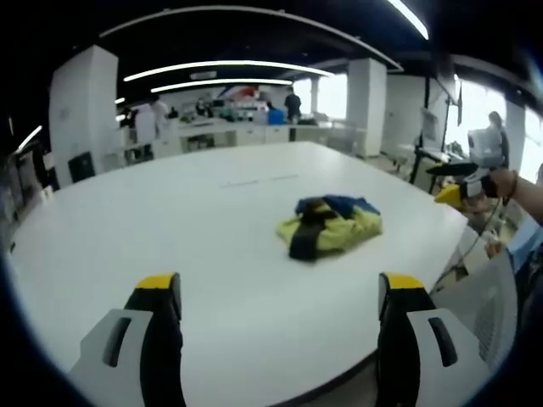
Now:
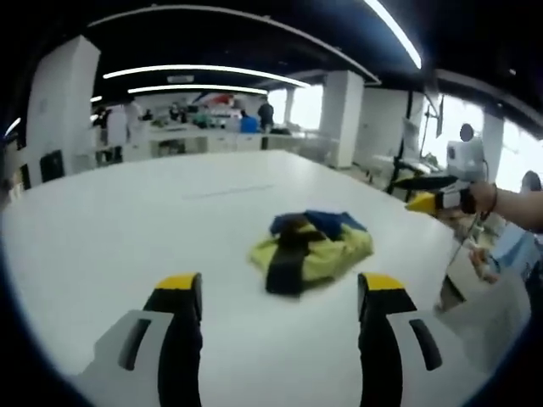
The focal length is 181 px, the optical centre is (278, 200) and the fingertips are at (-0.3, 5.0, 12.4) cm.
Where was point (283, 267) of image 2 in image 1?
[303, 239]
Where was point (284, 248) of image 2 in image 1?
[305, 224]
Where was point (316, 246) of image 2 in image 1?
[330, 222]
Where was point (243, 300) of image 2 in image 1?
[267, 267]
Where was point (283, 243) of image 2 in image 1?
[304, 221]
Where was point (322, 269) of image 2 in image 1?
[334, 241]
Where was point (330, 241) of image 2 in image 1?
[342, 219]
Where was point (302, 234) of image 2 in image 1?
[319, 213]
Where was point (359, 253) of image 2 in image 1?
[368, 232]
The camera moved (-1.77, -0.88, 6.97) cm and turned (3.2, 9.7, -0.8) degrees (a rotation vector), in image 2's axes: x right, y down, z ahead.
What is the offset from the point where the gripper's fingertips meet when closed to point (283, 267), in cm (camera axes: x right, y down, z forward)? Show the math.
Same point in image 1: (303, 239)
Lens distortion: too large to triangulate
Estimated depth ≈ 23.2 cm
Right of the camera ≈ 0.8 cm
Down from the camera ≈ 8.9 cm
From the fingertips = (right, down, depth) - fingertips = (0.8, 8.9, 23.2) - (-0.3, 5.0, 12.4) = (1.1, 3.9, 10.8) cm
Is that point where the fingertips would close? no
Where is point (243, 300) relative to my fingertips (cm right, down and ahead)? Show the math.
Same point in image 1: (267, 267)
Lens distortion: too large to triangulate
Estimated depth ≈ 21.2 cm
Right of the camera ≈ -4.7 cm
Down from the camera ≈ 13.3 cm
From the fingertips = (right, down, depth) - fingertips = (-4.7, 13.3, 21.2) - (-0.3, 5.0, 12.4) = (-4.4, 8.3, 8.8) cm
Is that point where the fingertips would close? no
